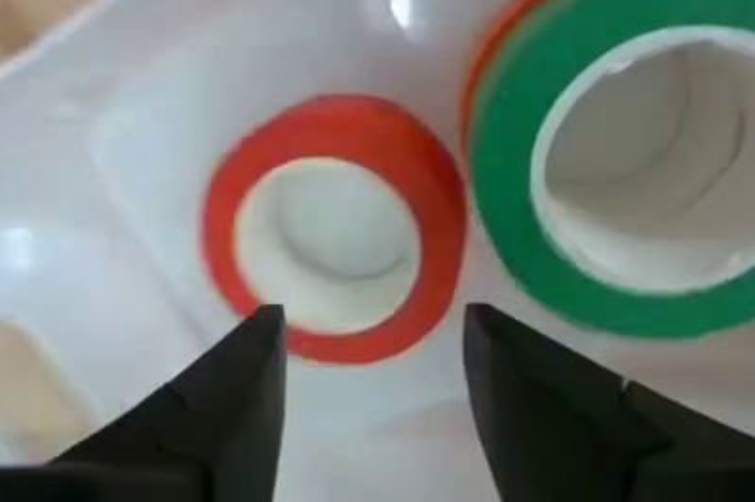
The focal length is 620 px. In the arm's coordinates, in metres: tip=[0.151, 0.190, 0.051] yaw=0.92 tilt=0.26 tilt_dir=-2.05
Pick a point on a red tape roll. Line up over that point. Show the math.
Red tape roll: at (333, 227)
Going straight down, the gripper lands at: (419, 245)
Error right in the image ≈ -0.024 m
Error up in the image ≈ -0.003 m
Image right, in the arm's axes = (cos(yaw), sin(yaw)) = (cos(0.92), sin(0.92)) = (0.606, 0.796)
Image up, in the arm's axes = (-sin(yaw), cos(yaw)) = (-0.796, 0.606)
Move = error right × image right + error up × image up = -0.024 × (0.606, 0.796) + (-0.003) × (-0.796, 0.606) = (-0.012, -0.021) m
New position = tip + move = (0.151, 0.190) + (-0.012, -0.021) = (0.139, 0.169) m
Length of the move = √((-0.012)² + (-0.021)²) = 0.024 m
Already lined up (within 0.02 m)? 0.024 ≥ 0.02, so no
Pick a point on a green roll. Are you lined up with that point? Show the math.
Green roll: at (676, 141)
Going straight down, the gripper lands at: (419, 245)
Error right in the image ≈ 0.054 m
Error up in the image ≈ 0.025 m
Image right, in the arm's axes = (cos(yaw), sin(yaw)) = (cos(0.92), sin(0.92)) = (0.606, 0.796)
Image up, in the arm's axes = (-sin(yaw), cos(yaw)) = (-0.796, 0.606)
Move = error right × image right + error up × image up = 0.054 × (0.606, 0.796) + 0.025 × (-0.796, 0.606) = (0.013, 0.058) m
New position = tip + move = (0.151, 0.190) + (0.013, 0.058) = (0.164, 0.248) m
Length of the move = √(0.013² + 0.058²) = 0.059 m
Lined up (within 0.02 m)? 0.059 ≥ 0.02, so no
